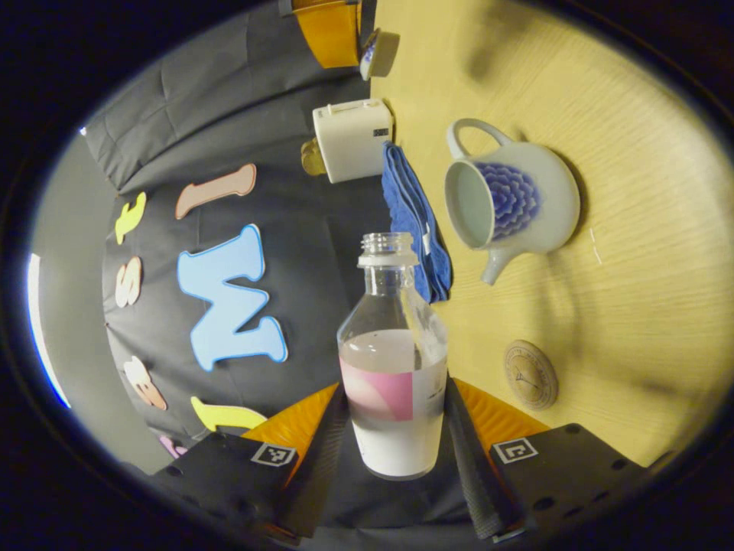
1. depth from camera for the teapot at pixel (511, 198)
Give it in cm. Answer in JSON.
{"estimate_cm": 10.3}
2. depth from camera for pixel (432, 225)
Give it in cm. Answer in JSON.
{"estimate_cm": 39.4}
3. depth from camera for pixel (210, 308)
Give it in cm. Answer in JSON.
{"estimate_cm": 52.1}
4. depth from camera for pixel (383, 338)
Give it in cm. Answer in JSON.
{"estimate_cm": 10.9}
